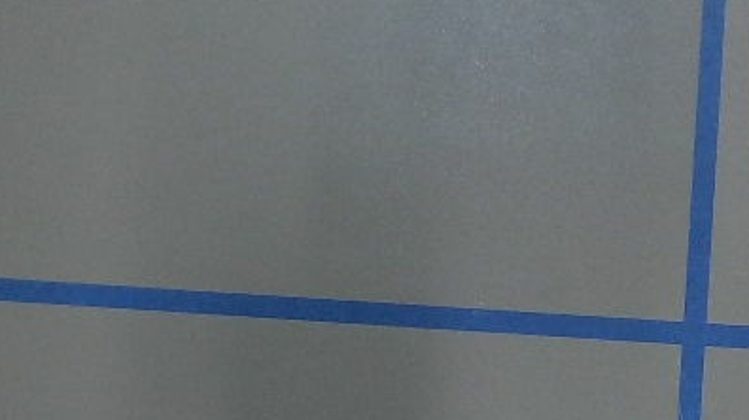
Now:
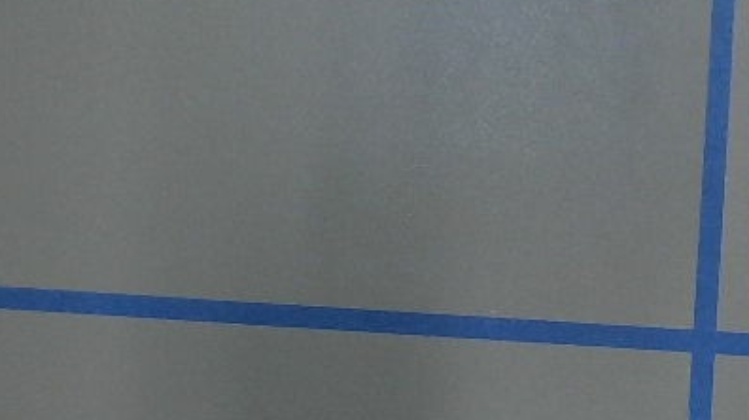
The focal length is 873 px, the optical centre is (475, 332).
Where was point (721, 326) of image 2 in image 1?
[712, 318]
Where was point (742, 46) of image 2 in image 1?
[733, 35]
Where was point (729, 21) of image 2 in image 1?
[720, 10]
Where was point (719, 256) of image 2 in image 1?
[710, 247]
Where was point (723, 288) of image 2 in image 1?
[714, 280]
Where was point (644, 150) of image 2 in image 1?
[634, 140]
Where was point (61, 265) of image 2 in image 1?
[46, 257]
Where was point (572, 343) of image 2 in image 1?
[561, 335]
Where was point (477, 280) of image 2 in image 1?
[466, 272]
